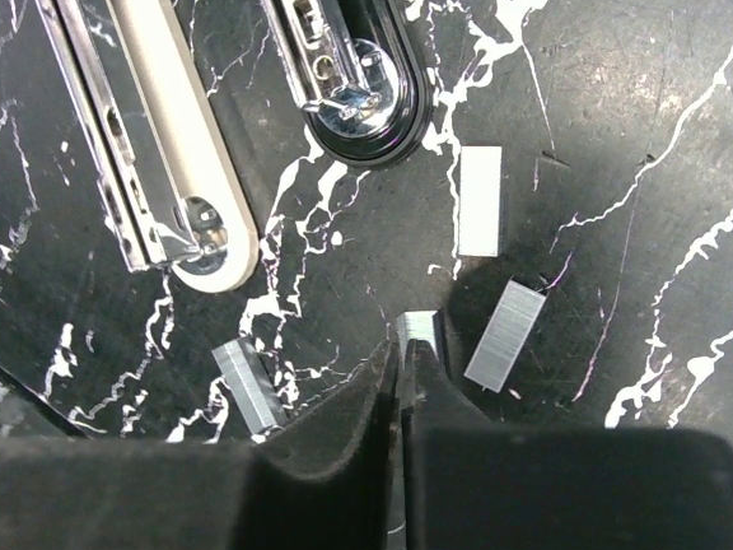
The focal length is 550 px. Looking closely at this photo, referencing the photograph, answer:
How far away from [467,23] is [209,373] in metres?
0.160

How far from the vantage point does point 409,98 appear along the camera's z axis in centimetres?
16.6

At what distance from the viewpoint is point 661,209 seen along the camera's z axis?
150mm

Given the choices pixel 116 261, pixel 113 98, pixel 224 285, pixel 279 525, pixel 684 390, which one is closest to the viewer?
pixel 279 525

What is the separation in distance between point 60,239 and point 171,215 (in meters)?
0.085

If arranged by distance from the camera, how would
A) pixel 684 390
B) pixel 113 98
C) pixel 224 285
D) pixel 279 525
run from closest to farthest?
pixel 279 525
pixel 684 390
pixel 113 98
pixel 224 285

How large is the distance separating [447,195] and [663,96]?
68 millimetres

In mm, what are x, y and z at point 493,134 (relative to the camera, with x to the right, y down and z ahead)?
(39, -43, 165)

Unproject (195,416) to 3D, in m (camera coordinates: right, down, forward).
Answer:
(-0.069, 0.058, 0.233)

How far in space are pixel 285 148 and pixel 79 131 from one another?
0.090 metres

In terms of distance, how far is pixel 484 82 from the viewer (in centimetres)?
16.4

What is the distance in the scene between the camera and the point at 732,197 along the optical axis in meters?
0.143

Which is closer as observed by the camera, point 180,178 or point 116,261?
point 180,178

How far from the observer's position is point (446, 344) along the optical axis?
18.5cm

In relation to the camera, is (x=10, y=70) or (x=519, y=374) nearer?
(x=519, y=374)

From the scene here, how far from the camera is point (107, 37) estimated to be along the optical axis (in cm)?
18.3

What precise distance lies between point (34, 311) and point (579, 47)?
0.798ft

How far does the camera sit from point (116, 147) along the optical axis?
0.611 ft

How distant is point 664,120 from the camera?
0.479 ft

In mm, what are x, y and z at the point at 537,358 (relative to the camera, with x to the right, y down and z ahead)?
(55, 27, 173)

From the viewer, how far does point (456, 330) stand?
18.2 cm

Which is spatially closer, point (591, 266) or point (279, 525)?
point (279, 525)

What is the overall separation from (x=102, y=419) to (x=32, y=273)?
0.229 ft
